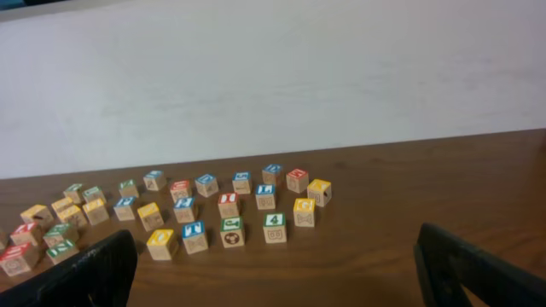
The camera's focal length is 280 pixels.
width of the block at <162, 244> more than 2 cm? (yes/no)
yes
Across the image, toward the block at <162, 244>, which way does the wooden cube at <319, 188> need to go? Left or right?
left
